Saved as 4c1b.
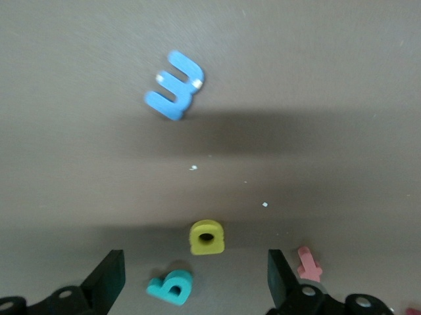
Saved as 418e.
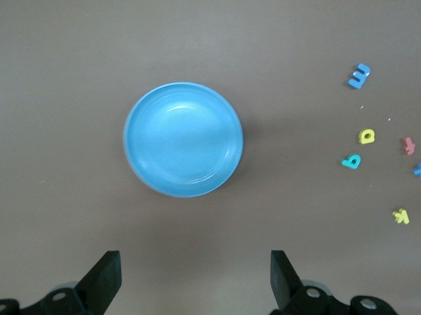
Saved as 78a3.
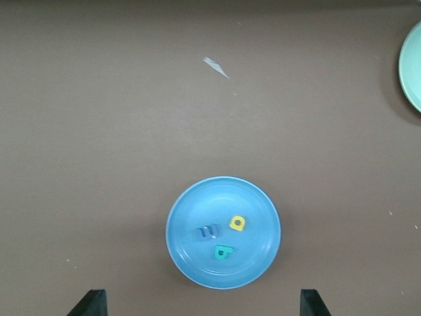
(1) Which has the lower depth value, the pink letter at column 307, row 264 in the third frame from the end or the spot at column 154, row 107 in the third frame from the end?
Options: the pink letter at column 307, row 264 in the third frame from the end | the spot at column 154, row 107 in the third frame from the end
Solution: the spot at column 154, row 107 in the third frame from the end
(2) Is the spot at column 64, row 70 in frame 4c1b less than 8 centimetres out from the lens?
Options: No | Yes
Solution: No
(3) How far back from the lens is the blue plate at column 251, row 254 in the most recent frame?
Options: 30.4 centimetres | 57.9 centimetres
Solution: 57.9 centimetres
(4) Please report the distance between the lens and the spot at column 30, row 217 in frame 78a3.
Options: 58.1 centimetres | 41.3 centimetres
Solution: 58.1 centimetres
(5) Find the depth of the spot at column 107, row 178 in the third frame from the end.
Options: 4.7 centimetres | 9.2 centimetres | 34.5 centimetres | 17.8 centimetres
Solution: 17.8 centimetres
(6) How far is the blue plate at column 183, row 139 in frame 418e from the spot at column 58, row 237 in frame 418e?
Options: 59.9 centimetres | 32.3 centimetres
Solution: 32.3 centimetres
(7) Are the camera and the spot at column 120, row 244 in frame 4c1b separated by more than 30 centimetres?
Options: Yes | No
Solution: No
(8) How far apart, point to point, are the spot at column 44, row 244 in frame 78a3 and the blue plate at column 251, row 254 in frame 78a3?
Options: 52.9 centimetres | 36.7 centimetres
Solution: 36.7 centimetres
